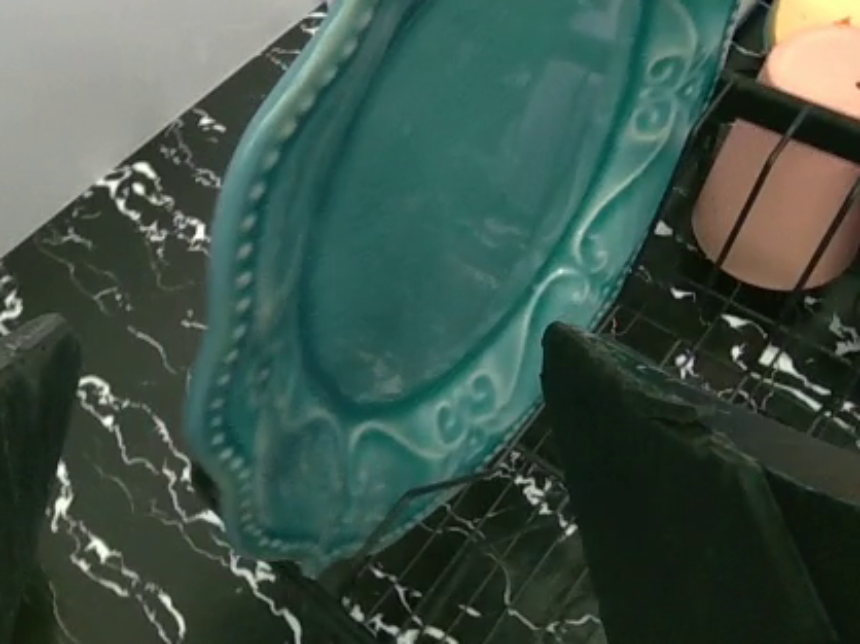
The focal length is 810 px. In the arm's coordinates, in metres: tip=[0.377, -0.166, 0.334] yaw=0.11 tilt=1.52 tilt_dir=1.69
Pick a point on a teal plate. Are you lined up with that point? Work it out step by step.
Teal plate: at (449, 177)
Spot straight below the gripper: (311, 346)
Offset right in the image ≈ 0.029 m
Offset up in the image ≈ 0.047 m
Image right, in the arm's axes = (cos(yaw), sin(yaw)) = (cos(0.11), sin(0.11)) = (0.994, 0.110)
Image up, in the arm's axes = (-sin(yaw), cos(yaw)) = (-0.110, 0.994)
Move = offset right × image right + offset up × image up = 0.029 × (0.994, 0.110) + 0.047 × (-0.110, 0.994) = (0.024, 0.050) m
Target = tip + move = (0.377, -0.166) + (0.024, 0.050) = (0.401, -0.116) m
Length of the move = √(0.024² + 0.050²) = 0.055 m
Lined up (within 0.02 m)? 0.055 ≥ 0.02, so no
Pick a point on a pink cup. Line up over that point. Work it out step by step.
Pink cup: at (850, 70)
Spot straight below the gripper: (311, 346)
Offset right in the image ≈ 0.216 m
Offset up in the image ≈ 0.208 m
Image right, in the arm's axes = (cos(yaw), sin(yaw)) = (cos(0.11), sin(0.11)) = (0.994, 0.110)
Image up, in the arm's axes = (-sin(yaw), cos(yaw)) = (-0.110, 0.994)
Move = offset right × image right + offset up × image up = 0.216 × (0.994, 0.110) + 0.208 × (-0.110, 0.994) = (0.192, 0.231) m
Target = tip + move = (0.377, -0.166) + (0.192, 0.231) = (0.569, 0.065) m
Length of the move = √(0.192² + 0.231²) = 0.300 m
Lined up before the move (within 0.02 m)? 0.300 ≥ 0.02, so no
